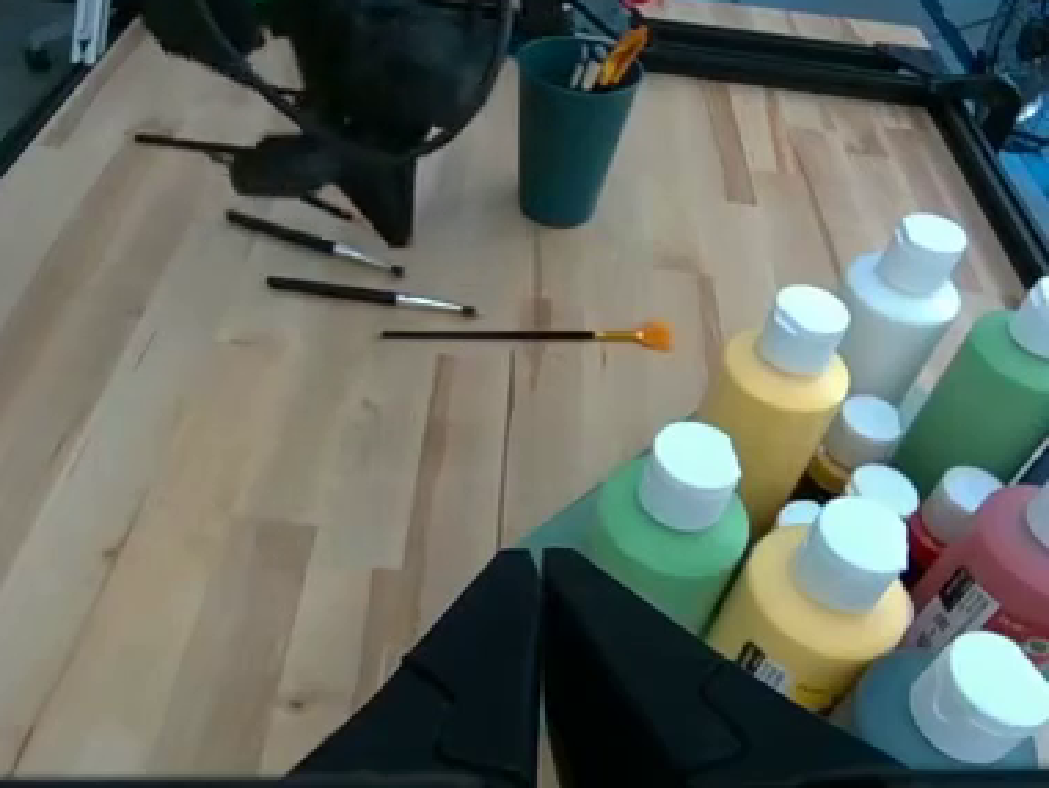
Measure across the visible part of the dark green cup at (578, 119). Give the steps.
Physical size ≈ 11.9 cm
Edges: (577, 36), (581, 221)
Apparent size = √((581 - 577)² + (221 - 36)²) = 185 px
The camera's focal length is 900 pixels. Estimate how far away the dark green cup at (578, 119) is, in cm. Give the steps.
Depth = focal length × physical size / apparent size = 900 × 11.9 / 185 = 57.9 cm
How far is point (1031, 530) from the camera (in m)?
0.285
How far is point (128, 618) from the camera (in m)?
0.395
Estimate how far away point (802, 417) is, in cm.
33.2
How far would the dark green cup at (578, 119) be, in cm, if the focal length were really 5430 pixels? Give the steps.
Depth = focal length × physical size / apparent size = 5430 × 11.9 / 185 = 349.3 cm
